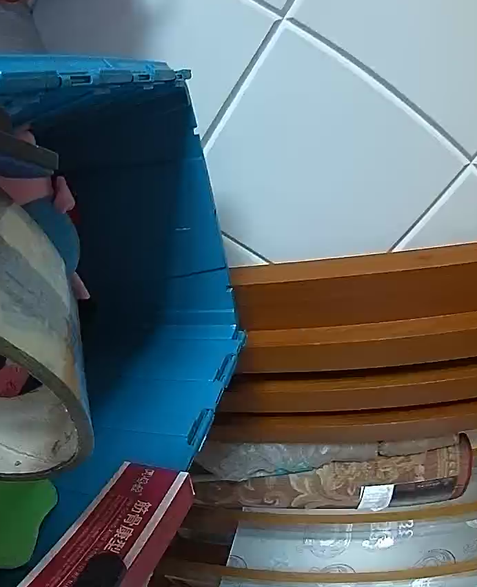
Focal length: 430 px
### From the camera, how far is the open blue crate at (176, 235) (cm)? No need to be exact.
60

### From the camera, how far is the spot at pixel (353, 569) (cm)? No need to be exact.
112

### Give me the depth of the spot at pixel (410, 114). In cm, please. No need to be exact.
64

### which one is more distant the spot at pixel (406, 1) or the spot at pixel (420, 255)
spot at pixel (420, 255)

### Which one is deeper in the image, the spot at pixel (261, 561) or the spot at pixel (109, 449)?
spot at pixel (261, 561)

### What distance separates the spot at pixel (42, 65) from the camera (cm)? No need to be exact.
23

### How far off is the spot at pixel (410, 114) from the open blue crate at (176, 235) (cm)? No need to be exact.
45

